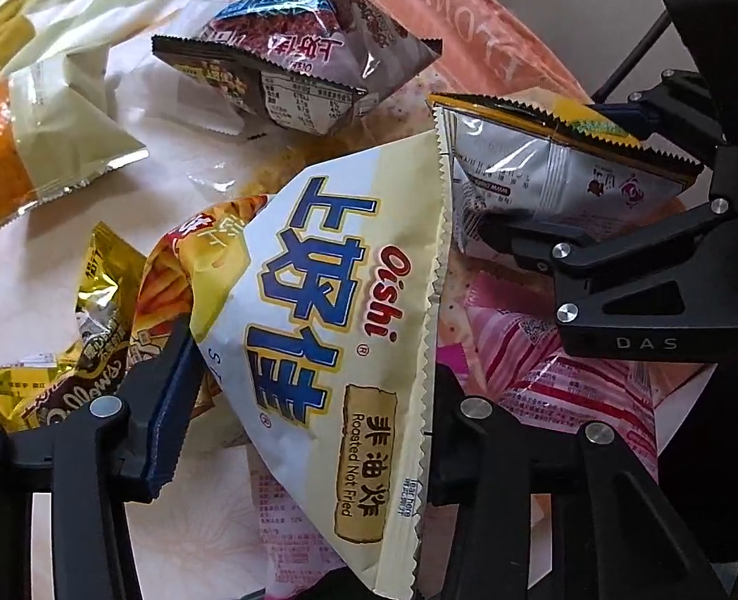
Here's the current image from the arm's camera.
camera to point <169, 69> distance pls
Use mm. Number only.
Answer: 206
is point <253, 400> closer than 200 millimetres to the camera
Return a boolean.
Answer: True
Compare point <335, 50> with point <572, 497>: which one is closer to the camera?
Answer: point <572, 497>
